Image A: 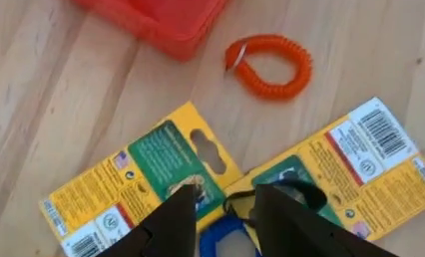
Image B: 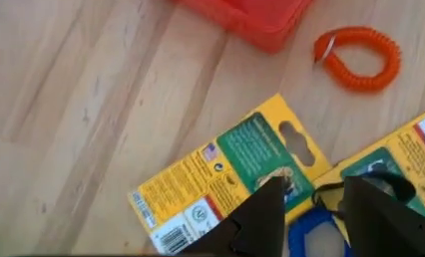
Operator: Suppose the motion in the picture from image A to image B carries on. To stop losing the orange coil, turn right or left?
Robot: right
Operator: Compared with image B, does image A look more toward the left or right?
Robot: right
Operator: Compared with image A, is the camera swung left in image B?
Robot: yes
